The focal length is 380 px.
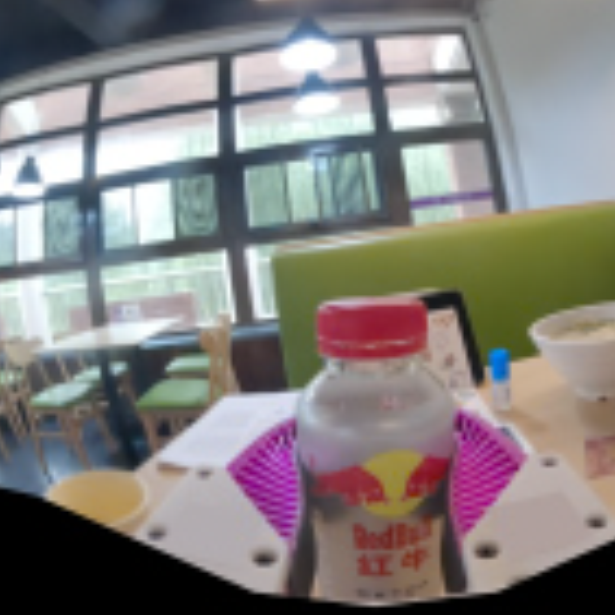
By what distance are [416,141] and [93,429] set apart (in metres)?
3.24

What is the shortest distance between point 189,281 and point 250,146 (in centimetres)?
123.3

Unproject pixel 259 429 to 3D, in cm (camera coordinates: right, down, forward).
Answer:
(-8.4, 20.2, 60.6)

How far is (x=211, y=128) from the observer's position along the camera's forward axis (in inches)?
116.95

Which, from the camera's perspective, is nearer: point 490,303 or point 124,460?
point 490,303

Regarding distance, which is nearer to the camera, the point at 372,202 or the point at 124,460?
the point at 124,460

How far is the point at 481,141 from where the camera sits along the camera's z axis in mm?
2932

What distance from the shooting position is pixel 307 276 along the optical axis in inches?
50.15

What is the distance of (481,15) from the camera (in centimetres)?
215.8

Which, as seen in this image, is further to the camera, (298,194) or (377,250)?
(298,194)

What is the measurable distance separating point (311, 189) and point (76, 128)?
2360 mm

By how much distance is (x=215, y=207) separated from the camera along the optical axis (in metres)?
3.04

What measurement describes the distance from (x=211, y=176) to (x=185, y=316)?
1.17 metres

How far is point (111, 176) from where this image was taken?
9.437ft

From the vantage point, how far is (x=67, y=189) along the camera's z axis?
2799 mm

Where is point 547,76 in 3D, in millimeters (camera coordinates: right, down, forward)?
(1364, -1343, 1593)

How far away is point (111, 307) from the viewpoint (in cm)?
298.5
